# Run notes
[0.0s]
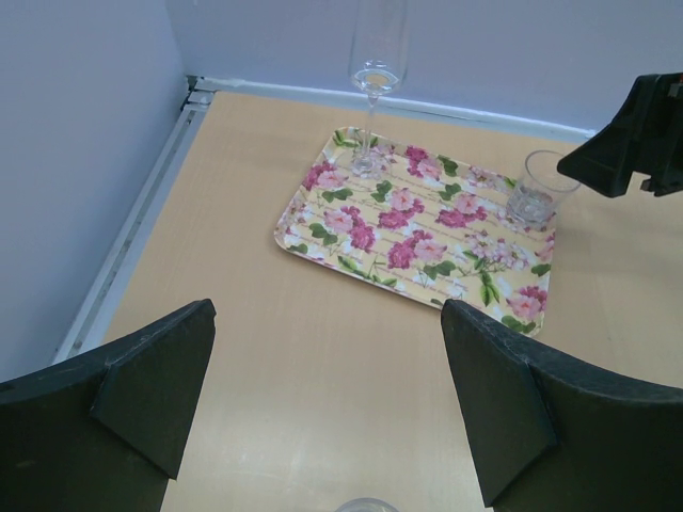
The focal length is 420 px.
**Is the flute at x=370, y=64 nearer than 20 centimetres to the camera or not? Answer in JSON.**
{"value": false}

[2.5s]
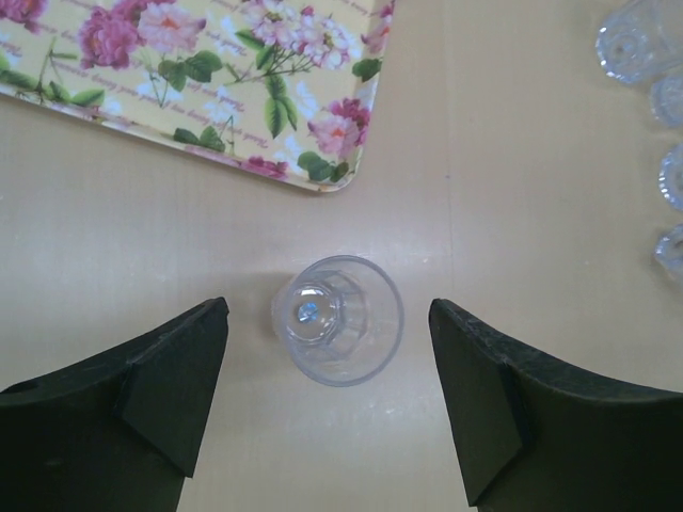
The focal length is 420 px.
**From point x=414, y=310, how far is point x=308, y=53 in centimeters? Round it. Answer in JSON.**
{"value_cm": 19}

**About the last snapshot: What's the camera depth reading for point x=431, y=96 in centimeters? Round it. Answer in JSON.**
{"value_cm": 31}

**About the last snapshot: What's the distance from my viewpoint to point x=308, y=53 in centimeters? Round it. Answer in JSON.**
{"value_cm": 28}

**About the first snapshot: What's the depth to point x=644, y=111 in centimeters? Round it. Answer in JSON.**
{"value_cm": 33}

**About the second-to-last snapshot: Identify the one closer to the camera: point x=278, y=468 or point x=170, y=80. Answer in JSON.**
{"value": "point x=278, y=468"}

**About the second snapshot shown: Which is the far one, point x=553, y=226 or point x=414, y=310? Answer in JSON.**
{"value": "point x=553, y=226"}

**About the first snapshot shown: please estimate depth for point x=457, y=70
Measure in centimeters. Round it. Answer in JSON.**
{"value_cm": 58}

